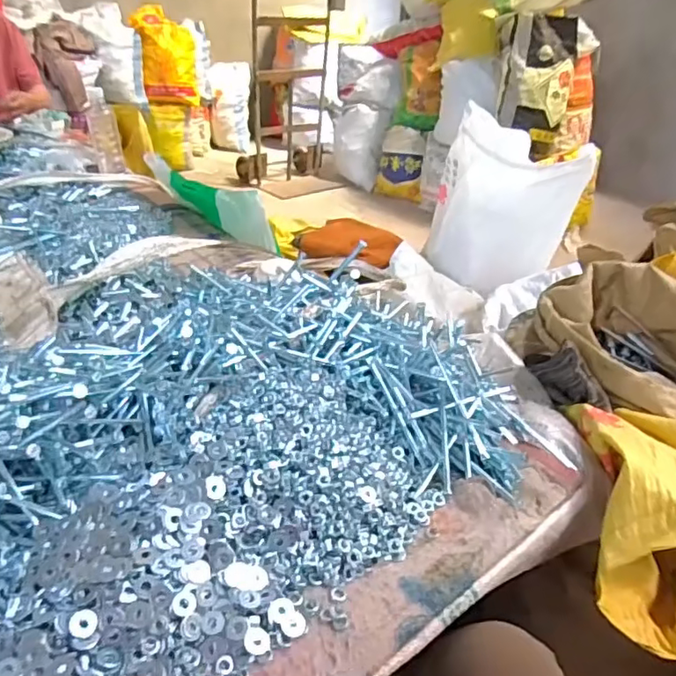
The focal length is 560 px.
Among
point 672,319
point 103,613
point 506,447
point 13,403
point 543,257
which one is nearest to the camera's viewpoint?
point 103,613

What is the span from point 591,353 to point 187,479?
0.543m

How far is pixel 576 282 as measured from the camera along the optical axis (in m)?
0.849

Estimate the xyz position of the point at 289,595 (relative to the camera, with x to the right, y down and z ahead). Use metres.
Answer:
(-0.042, 0.220, 0.482)

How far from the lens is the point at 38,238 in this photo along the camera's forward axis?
107.2cm

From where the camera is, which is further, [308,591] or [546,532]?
[546,532]

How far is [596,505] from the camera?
60.3cm

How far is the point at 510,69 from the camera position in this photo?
2.386 metres

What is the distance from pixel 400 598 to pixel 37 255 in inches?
34.69

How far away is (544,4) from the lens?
2.305m

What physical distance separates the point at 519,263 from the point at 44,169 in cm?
115.8

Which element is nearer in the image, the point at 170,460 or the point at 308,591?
the point at 308,591

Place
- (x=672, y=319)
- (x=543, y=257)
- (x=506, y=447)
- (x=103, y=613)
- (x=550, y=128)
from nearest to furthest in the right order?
(x=103, y=613)
(x=506, y=447)
(x=672, y=319)
(x=543, y=257)
(x=550, y=128)

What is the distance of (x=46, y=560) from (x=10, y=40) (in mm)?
2161

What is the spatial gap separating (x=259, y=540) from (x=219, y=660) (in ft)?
0.329

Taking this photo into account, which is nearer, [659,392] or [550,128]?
[659,392]

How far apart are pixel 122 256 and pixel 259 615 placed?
1.891 feet

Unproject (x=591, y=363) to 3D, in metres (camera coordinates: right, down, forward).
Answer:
(0.338, 0.035, 0.754)

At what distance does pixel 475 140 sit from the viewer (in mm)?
1282

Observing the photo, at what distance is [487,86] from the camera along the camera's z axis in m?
2.506

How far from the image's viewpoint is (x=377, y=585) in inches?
19.56

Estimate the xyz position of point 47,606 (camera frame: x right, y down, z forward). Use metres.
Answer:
(-0.225, 0.208, 0.437)

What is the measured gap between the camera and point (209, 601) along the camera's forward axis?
0.462 m
